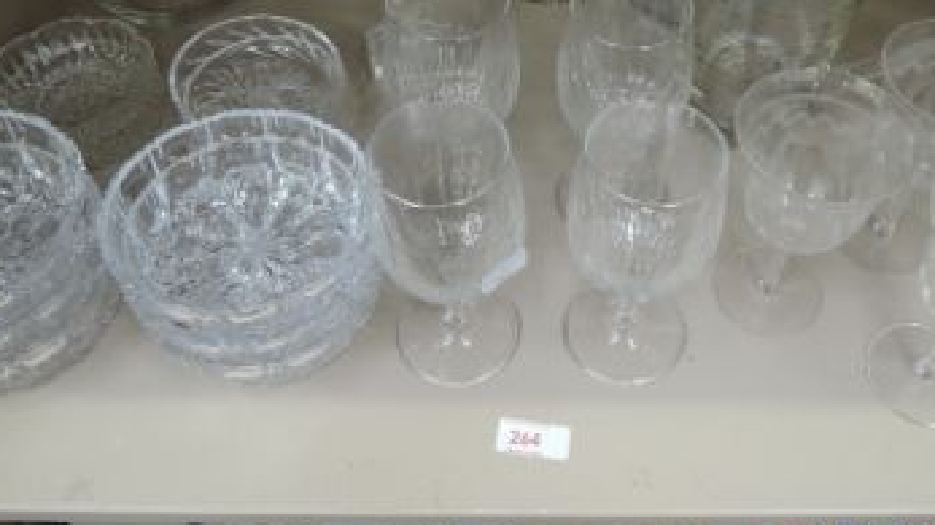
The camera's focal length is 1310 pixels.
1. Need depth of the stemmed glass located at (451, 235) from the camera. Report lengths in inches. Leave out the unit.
23.0
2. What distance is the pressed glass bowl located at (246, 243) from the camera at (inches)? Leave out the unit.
25.2
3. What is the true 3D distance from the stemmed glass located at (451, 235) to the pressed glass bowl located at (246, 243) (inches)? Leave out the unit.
4.6
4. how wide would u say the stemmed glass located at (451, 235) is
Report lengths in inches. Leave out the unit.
2.7
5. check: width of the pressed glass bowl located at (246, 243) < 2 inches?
no
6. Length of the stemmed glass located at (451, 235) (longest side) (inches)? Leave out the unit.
5.2
